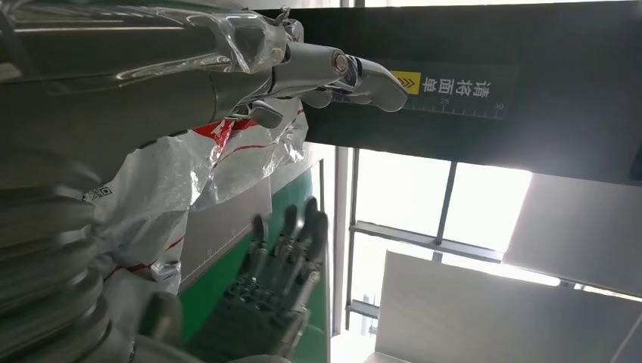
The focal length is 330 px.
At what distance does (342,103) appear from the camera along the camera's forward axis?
0.370m
